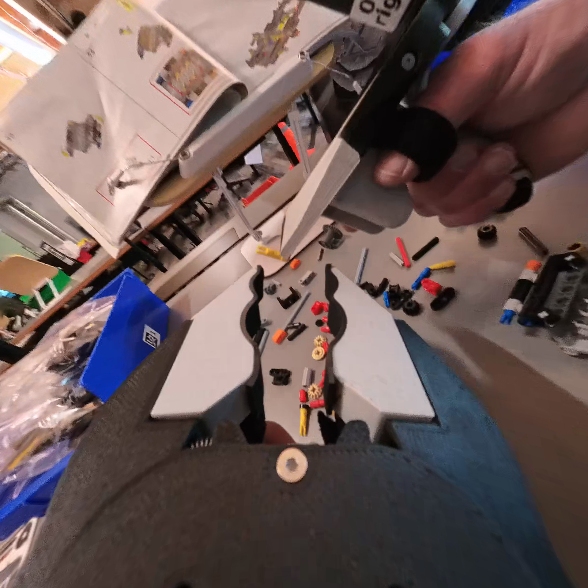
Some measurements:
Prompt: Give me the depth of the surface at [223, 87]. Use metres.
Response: 0.264 metres

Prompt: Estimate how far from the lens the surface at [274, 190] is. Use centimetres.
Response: 61.4 centimetres

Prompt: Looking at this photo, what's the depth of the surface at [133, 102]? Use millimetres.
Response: 277 millimetres

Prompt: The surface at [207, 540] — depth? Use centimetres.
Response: 4.0 centimetres

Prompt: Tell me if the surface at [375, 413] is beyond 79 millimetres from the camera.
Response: no

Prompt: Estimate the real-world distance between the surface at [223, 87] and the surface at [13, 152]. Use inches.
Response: 9.9 inches

